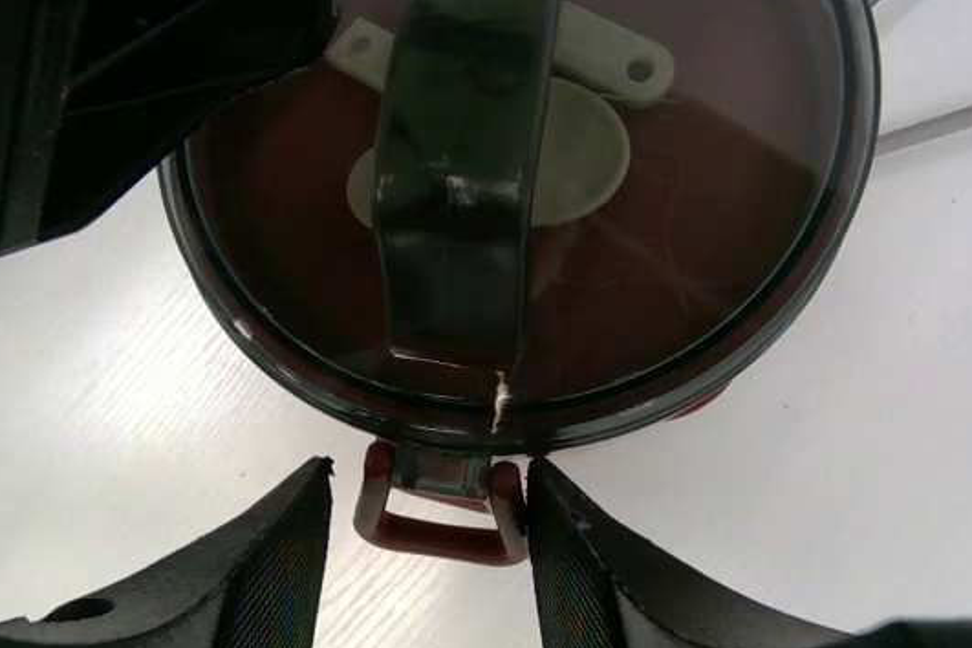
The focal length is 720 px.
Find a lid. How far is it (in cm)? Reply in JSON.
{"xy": [568, 277], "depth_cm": 14.0}
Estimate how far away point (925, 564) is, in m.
0.28
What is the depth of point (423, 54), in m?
0.10
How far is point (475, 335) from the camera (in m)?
0.12
